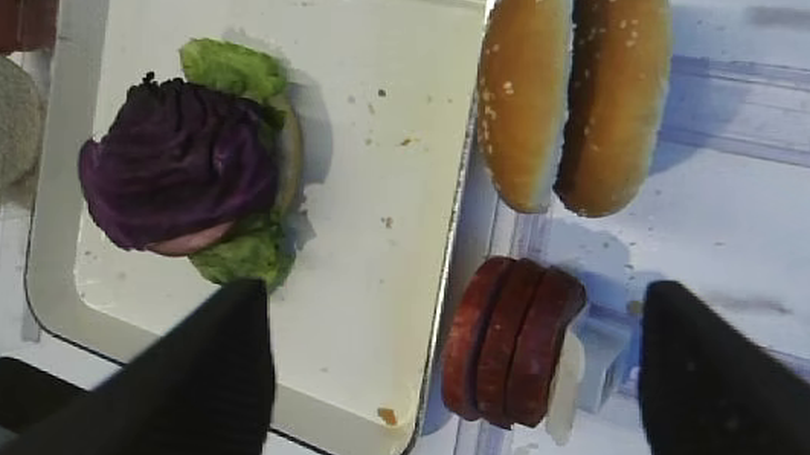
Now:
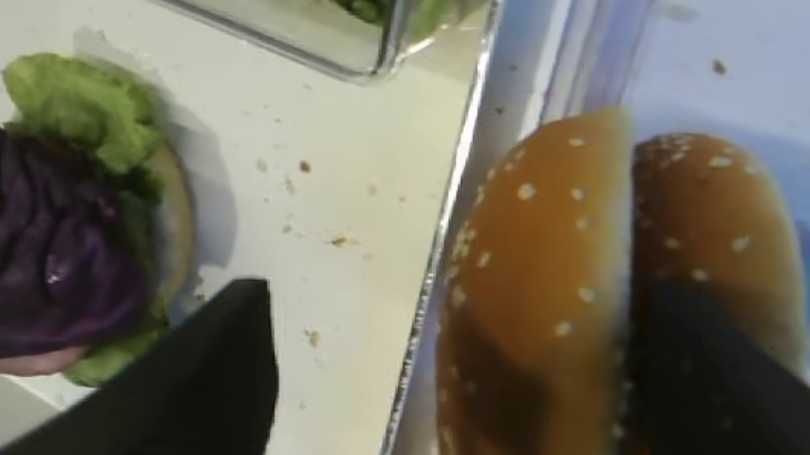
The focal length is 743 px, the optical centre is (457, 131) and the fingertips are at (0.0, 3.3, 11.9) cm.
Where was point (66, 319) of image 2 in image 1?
[221, 197]
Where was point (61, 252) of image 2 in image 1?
[223, 143]
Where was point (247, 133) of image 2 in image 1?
[342, 78]
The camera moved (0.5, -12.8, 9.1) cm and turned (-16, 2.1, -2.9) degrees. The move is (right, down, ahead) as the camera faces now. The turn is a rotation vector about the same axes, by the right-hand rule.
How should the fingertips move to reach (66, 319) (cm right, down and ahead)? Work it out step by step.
Same point in image 1: (221, 197)
Lens distortion: small
With the camera's turn undone = (221, 197) rotated by (16, -2.1, 2.9) degrees = (188, -26)
Shift in y = -26 - 319 = -345 px
Pixels from centre = -26 - 131 = -157 px
Depth = (focal length * move down - pixels from centre * move ahead) / shift = (743 * (-12.8) - (-157) * 9.1) / (-345) = (-9510.4 - (-1428.7)) / (-345) = -8081.7 / (-345) = 23.4 cm
Right of the camera = (x - centre x) * depth / focal length = (66 - 457) * 23.4 / 743 = -12.3 cm
Down from the camera = (y - centre y) * depth / focal length = (319 - 131) * 23.4 / 743 = 5.9 cm
From the fingertips = (right, down, depth) - fingertips = (-12.3, 5.9, 23.4) - (0.0, 3.3, 11.9) = (-12.3, 2.6, 11.5) cm
Would the fingertips close on that exact spot? no
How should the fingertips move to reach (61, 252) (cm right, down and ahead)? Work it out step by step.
Same point in image 1: (223, 143)
Lens distortion: small
With the camera's turn undone = (223, 143) rotated by (16, -2.1, 2.9) degrees = (188, -84)
Shift in y = -84 - 252 = -336 px
Pixels from centre = -84 - 131 = -215 px
Depth = (focal length * move down - pixels from centre * move ahead) / shift = (743 * (-12.8) - (-215) * 9.1) / (-336) = (-9510.4 - (-1956.5)) / (-336) = -7553.9 / (-336) = 22.5 cm
Right of the camera: about -11.8 cm
Down from the camera: about 3.6 cm
From the fingertips = (right, down, depth) - fingertips = (-11.8, 3.6, 22.5) - (0.0, 3.3, 11.9) = (-11.8, 0.3, 10.6) cm
Would the fingertips close on that exact spot? no
